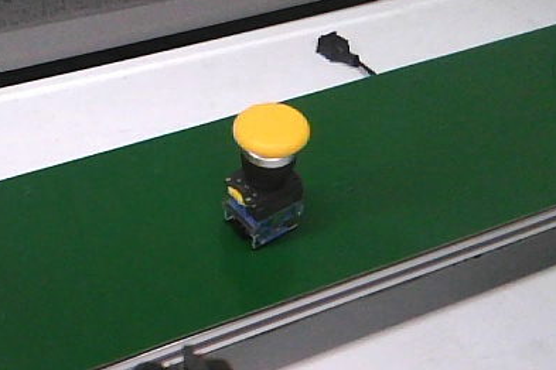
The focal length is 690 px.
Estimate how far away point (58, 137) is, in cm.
55.4
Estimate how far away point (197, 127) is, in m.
0.456
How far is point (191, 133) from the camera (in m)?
0.452
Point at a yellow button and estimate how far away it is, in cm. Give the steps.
Pixel: (269, 130)
Opposite edges: (234, 130), (309, 130)
Span in the image = 309 - 234 = 75 px
Physical span: about 3.6 cm
Distance from the camera = focal length * physical span / span in the image = 690 * 3.6 / 75 = 33.1 cm
